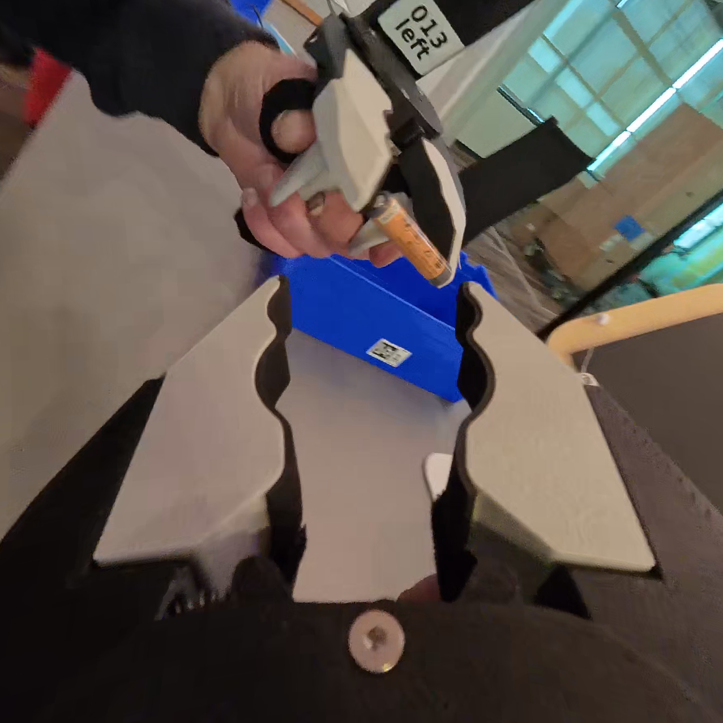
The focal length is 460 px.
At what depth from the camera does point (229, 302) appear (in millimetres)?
447

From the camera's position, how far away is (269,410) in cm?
8.5

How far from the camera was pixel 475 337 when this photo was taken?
0.104m

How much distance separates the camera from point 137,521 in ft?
0.224

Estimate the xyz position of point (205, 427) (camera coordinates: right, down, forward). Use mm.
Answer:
(-27, 11, 83)

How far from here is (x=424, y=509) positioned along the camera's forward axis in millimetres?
445

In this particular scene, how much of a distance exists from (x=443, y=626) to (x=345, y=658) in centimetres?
1.1

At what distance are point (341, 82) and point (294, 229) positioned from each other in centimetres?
9.2

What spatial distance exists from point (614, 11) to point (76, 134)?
5.958 metres

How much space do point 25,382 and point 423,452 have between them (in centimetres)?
35.1

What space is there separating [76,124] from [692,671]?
60.3 centimetres

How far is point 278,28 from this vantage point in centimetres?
123.7

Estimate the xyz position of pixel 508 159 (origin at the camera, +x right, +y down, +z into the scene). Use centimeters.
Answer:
(47.0, -64.9, 139.1)

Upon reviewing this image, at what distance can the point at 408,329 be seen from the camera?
1.563 feet

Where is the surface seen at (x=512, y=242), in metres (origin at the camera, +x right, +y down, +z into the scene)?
(1.458, -1.159, 4.259)

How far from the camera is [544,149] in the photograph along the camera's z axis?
1302mm

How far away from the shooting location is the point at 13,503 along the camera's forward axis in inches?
10.11
